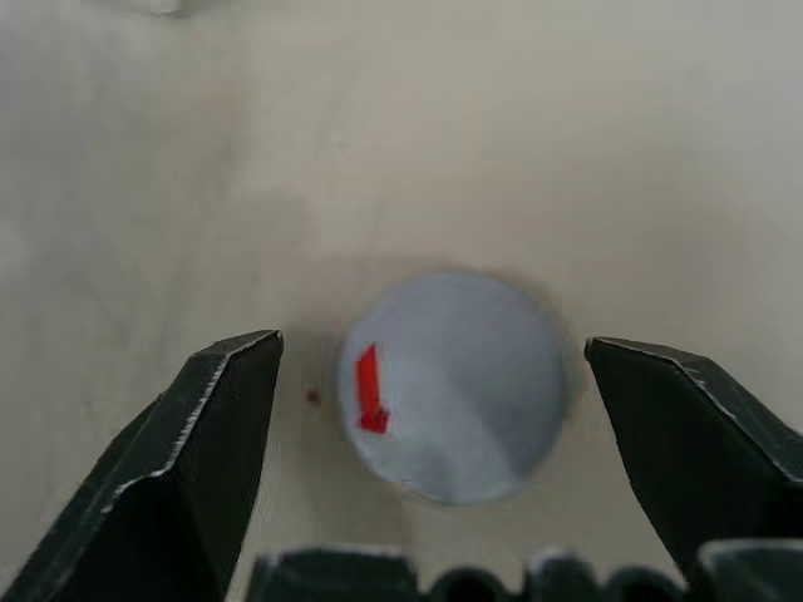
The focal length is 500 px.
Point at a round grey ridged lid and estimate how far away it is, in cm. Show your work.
Location: (449, 370)
Opposite edges: (451, 272), (451, 502)
Apparent size = 502 - 272 = 230 px
Physical size ≈ 4.6 cm
Depth = focal length · physical size / apparent size = 500 · 4.6 / 230 = 10.0 cm
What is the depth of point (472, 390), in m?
0.097
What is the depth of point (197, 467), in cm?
6.3
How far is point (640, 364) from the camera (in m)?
0.082
